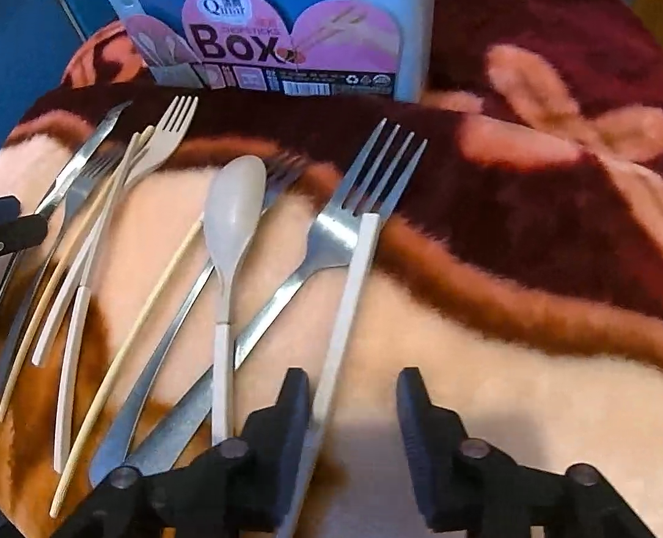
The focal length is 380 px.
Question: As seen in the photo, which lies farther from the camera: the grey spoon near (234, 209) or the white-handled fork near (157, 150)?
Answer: The white-handled fork is the farther one.

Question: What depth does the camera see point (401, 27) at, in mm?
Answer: Roughly 143 mm from the viewpoint.

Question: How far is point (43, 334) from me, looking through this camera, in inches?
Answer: It's 5.8 in away.

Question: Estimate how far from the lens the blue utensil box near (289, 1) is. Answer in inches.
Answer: Roughly 5.3 in.

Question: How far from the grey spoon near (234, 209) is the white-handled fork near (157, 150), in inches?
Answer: Somewhere around 3.1 in.

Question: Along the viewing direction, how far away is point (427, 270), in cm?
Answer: 13.8 cm from the camera.

